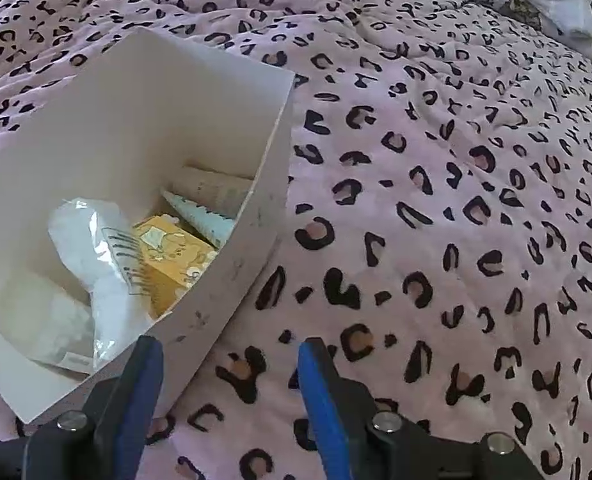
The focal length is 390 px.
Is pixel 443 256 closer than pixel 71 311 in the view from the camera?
No

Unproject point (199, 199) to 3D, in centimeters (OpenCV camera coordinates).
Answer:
(-7.5, -3.2, 29.9)

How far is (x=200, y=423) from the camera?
282 mm

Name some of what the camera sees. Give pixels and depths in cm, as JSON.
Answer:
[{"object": "yellow pack", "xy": [171, 261], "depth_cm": 24.5}]

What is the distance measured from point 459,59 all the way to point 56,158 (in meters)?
0.614

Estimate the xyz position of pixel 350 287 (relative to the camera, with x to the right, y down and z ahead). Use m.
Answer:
(0.047, 0.040, 0.336)

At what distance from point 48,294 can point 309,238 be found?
22.9cm

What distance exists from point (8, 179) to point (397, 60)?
0.522m

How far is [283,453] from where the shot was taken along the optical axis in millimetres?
277

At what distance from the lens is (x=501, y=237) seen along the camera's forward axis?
37.9 cm

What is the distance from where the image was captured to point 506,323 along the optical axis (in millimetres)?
340

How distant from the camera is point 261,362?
0.310 m

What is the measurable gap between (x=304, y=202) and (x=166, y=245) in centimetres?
15.9

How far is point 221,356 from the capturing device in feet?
1.018

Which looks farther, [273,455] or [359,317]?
[359,317]

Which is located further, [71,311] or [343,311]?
[343,311]

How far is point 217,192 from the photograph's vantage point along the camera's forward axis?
29.6cm

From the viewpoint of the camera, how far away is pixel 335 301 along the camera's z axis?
0.329 meters
